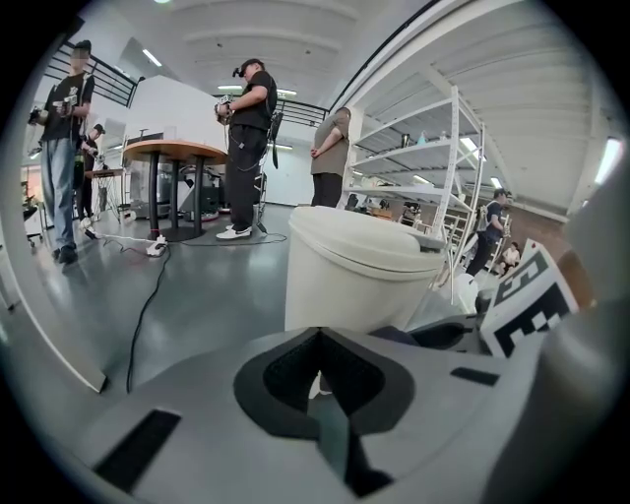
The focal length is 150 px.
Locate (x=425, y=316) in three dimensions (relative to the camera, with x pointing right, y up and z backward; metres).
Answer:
(0.601, -0.347, -0.666)

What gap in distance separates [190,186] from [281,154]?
429.7 centimetres

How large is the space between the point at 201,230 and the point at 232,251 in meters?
0.59

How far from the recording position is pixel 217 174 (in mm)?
1782

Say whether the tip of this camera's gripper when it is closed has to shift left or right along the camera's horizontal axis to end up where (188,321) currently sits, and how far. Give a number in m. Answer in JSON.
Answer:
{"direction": "left", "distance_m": 0.451}

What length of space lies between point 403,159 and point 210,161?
7.042 ft

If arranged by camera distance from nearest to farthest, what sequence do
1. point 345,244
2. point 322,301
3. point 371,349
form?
point 371,349 < point 345,244 < point 322,301

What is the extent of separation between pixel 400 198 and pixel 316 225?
7.575ft

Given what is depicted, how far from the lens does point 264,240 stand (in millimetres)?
1360

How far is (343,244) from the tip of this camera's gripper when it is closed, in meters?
0.07

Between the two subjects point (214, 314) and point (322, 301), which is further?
point (214, 314)

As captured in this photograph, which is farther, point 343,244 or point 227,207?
point 227,207

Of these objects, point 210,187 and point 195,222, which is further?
point 210,187

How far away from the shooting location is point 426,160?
1.27 meters

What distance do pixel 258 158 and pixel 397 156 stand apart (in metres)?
1.48

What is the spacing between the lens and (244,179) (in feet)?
3.50

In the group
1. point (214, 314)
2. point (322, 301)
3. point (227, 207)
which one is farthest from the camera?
point (227, 207)

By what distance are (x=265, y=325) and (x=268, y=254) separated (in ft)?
2.18

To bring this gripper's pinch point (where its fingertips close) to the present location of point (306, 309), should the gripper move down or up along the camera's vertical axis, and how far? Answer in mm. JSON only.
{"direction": "down", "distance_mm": 35}

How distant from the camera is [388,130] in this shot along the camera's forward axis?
1490mm

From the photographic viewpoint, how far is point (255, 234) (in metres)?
1.49

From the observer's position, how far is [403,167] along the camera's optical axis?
176.3 centimetres

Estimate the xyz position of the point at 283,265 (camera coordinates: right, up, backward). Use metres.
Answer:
(-0.208, -0.081, -0.963)

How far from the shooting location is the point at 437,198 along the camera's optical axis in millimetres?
1092

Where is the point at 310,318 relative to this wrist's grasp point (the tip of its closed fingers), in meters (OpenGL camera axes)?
(-0.016, -0.047, -0.106)

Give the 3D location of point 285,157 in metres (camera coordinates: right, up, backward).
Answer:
(-1.074, 3.499, -4.798)

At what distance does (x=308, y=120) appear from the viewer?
4.00m
